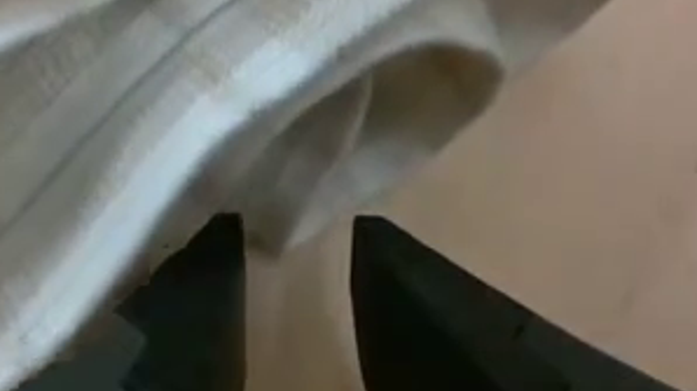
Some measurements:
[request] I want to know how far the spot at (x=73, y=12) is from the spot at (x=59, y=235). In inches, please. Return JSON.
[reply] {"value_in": 1}
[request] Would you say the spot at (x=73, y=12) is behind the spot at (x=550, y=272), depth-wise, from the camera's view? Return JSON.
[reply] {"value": false}
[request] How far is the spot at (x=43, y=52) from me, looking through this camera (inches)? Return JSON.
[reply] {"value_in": 3}
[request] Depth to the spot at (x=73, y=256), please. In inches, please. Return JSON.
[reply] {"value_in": 3}
